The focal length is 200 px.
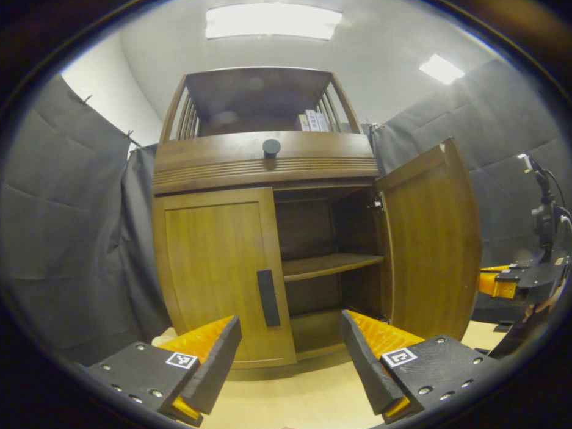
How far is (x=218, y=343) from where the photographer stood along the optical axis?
8.8cm

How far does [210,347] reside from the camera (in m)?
0.08

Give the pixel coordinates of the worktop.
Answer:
(308, 396)

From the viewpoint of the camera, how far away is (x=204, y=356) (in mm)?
70

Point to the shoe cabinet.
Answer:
(265, 237)

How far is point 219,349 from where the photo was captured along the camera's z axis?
3.22 inches
